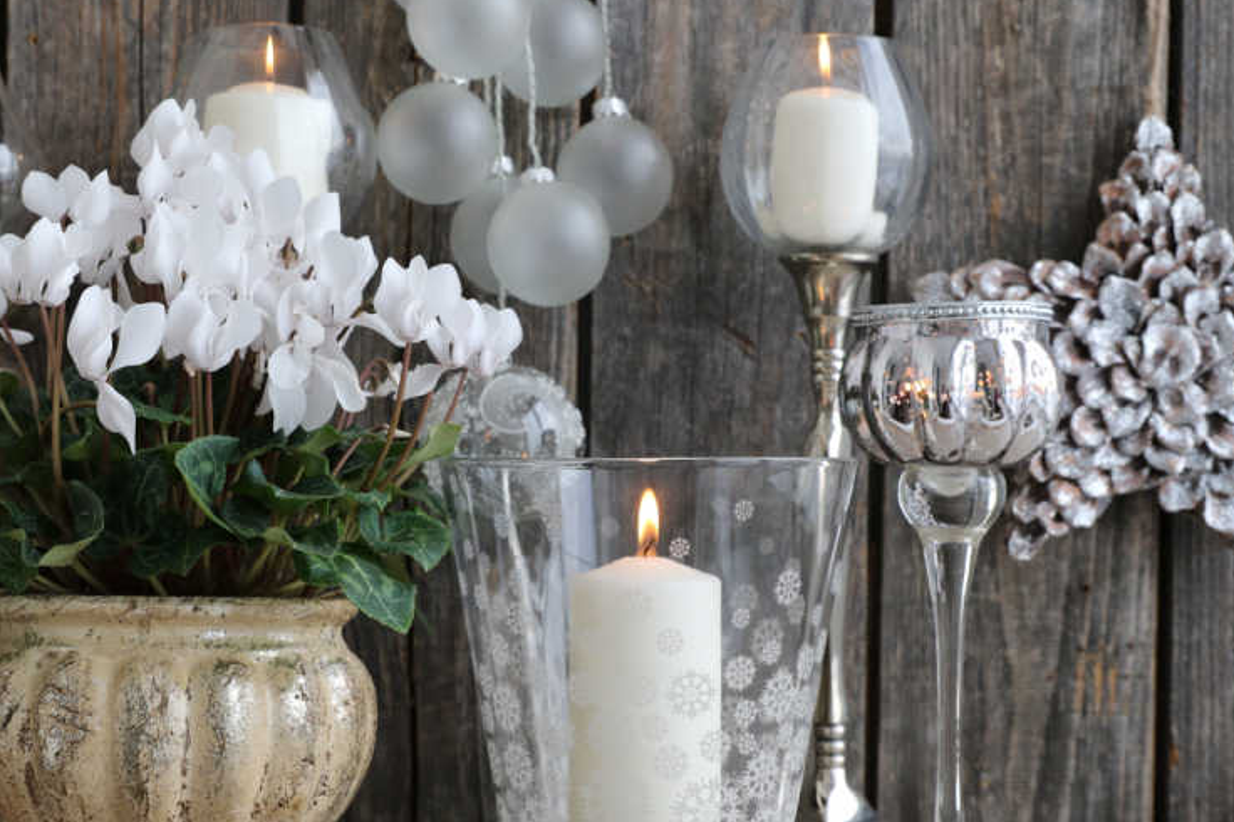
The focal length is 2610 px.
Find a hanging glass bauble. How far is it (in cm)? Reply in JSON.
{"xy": [559, 44], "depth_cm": 131.4}
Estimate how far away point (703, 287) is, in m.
1.385
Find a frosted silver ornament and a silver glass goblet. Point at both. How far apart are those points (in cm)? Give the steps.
Frosted silver ornament: pixel (619, 168), depth ~ 131.4 cm
Silver glass goblet: pixel (951, 504), depth ~ 116.7 cm
Offset in the image plane ~ 22.0 cm
Depth offset = 131.4 - 116.7 = 14.7 cm
Distance = sqrt(offset in the image plane**2 + depth offset**2) = sqrt(22.0**2 + 14.7**2) = 26.5 cm
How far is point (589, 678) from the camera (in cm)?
111.5
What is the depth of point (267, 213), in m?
1.121
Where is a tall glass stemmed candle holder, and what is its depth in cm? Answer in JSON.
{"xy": [829, 240], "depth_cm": 129.4}
